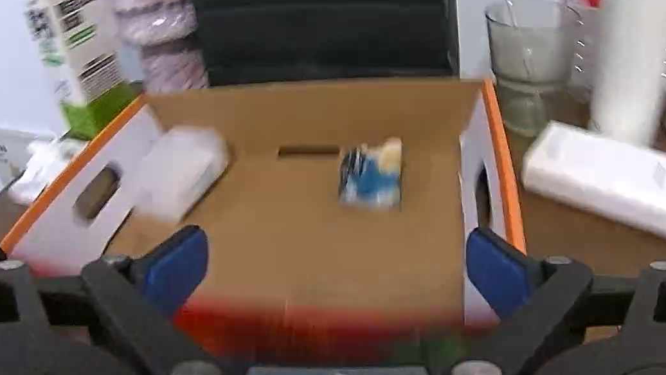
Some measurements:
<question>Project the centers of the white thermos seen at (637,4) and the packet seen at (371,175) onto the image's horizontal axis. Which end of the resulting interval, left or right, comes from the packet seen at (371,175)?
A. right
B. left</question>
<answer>B</answer>
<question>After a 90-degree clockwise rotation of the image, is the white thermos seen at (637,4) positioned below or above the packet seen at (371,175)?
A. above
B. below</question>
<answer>B</answer>
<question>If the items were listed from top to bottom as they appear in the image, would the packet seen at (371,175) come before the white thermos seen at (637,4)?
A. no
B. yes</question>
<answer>A</answer>
